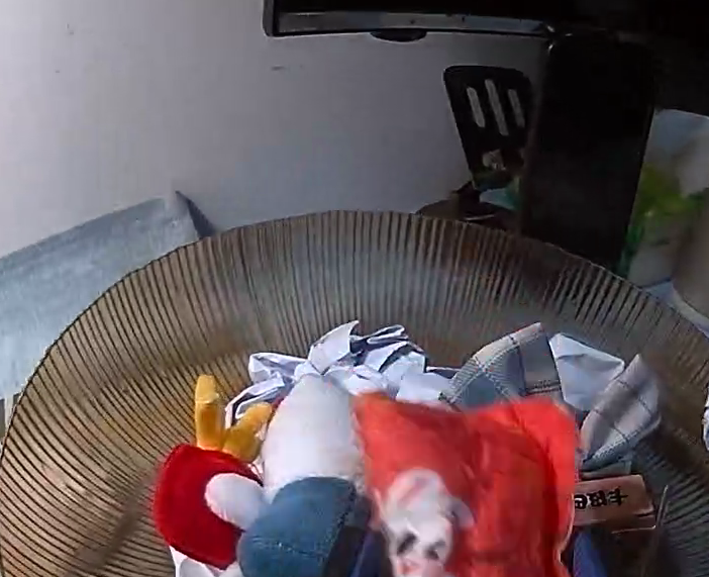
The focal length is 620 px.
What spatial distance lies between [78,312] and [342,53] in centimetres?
21.8

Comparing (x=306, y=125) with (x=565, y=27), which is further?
(x=306, y=125)

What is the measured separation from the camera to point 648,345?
25.3 cm

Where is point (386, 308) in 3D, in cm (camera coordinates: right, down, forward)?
(1.5, 1.0, 30.1)

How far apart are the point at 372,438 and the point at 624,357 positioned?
18.5cm

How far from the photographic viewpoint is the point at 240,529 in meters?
0.15

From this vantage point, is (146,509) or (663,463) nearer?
(146,509)

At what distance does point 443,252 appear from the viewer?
0.30m

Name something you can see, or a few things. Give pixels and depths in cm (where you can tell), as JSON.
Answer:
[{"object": "checked cloth", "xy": [529, 367], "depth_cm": 19.0}, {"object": "ribbed brown glass plate", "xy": [125, 417]}, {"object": "plush toy", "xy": [277, 488], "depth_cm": 15.3}, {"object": "orange plush pouch", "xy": [479, 559], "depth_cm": 10.0}]

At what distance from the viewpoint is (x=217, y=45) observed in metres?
0.33

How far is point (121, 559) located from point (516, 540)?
139 mm

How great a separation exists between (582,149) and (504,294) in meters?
0.10

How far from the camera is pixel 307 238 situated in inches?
11.41

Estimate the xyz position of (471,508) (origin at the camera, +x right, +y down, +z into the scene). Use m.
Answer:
(0.021, 0.040, 0.106)

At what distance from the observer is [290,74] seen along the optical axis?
36.2 cm

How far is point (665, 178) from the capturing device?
38.4 cm

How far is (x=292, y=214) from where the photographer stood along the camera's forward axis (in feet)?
1.36

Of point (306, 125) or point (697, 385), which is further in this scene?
point (306, 125)
